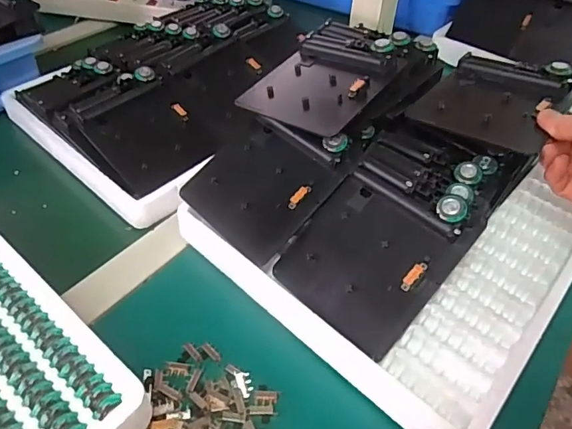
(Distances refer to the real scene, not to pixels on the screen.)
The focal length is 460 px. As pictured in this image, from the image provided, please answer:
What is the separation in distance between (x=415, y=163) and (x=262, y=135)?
0.456 feet

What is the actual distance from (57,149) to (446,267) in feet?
1.340

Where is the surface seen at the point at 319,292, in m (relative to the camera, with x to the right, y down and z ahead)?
(0.025, 0.060, 0.363)

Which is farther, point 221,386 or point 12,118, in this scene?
point 12,118

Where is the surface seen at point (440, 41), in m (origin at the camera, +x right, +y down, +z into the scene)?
(0.231, -0.261, 0.687)

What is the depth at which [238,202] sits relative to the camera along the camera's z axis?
39.6 cm

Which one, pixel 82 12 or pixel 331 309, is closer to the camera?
pixel 331 309

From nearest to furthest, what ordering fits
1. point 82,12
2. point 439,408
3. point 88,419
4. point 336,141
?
point 88,419 → point 439,408 → point 336,141 → point 82,12

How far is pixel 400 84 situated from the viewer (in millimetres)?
440

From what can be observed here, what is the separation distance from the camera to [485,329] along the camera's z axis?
1.212ft

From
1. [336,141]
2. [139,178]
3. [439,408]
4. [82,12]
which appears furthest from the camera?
[82,12]

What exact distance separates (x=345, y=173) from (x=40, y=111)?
1.114 feet

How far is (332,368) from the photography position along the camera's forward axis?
1.142ft

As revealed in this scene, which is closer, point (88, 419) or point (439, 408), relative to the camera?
point (88, 419)

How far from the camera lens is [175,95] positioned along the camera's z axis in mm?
498

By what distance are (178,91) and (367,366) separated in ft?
1.118

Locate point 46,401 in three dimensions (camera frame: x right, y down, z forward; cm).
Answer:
(-15.0, 11.6, 29.3)

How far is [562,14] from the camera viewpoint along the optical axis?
619mm

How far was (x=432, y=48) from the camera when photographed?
473 millimetres

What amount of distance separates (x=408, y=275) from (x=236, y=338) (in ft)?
0.461

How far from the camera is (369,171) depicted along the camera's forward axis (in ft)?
1.239

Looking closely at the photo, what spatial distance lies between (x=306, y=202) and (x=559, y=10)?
1.641 ft

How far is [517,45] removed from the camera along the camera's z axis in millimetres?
643
